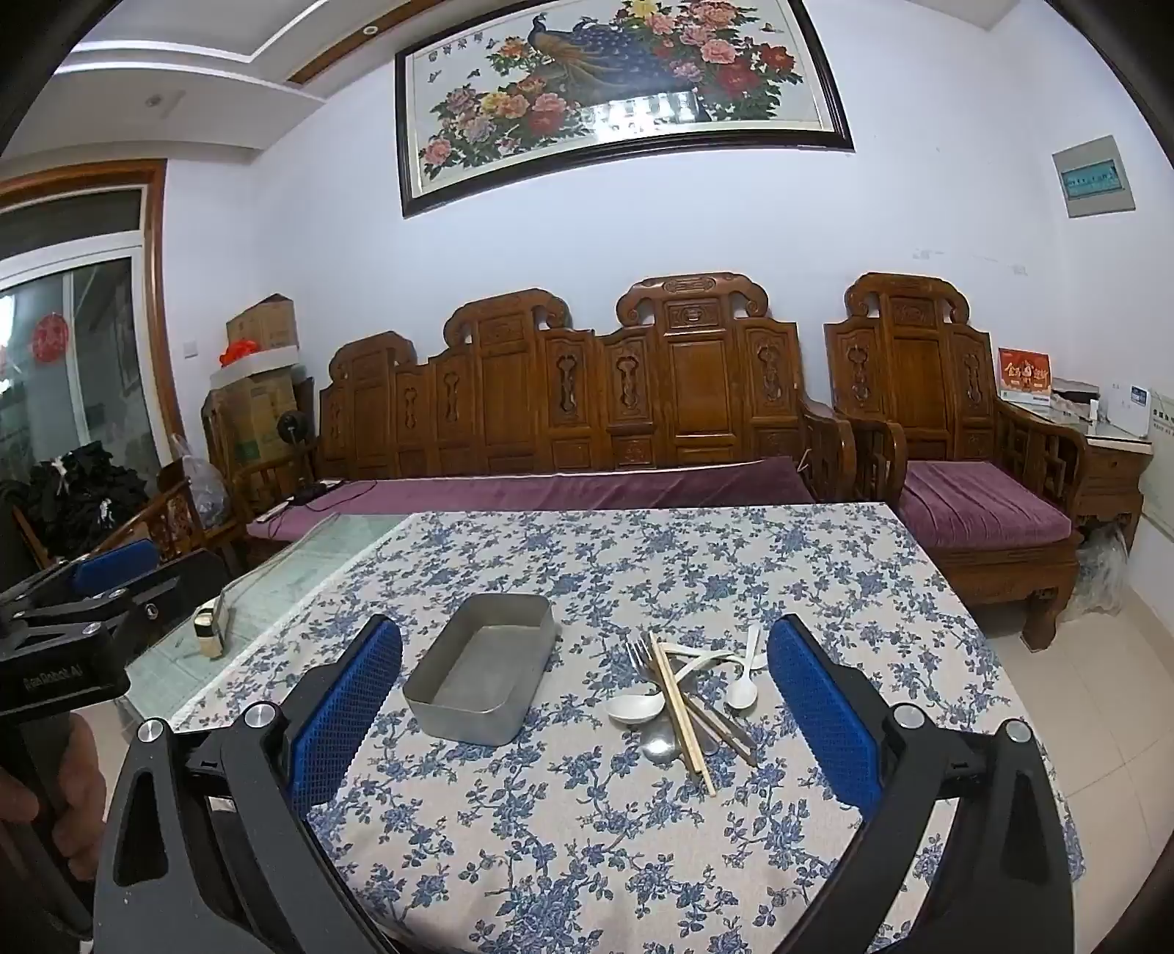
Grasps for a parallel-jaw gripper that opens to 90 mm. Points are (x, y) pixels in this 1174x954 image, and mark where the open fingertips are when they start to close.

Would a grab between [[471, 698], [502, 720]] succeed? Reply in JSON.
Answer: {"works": false, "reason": "finger_hits_object"}

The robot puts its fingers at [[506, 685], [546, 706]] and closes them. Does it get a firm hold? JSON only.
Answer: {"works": true}

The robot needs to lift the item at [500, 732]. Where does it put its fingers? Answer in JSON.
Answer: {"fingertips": [[501, 698], [544, 704]]}

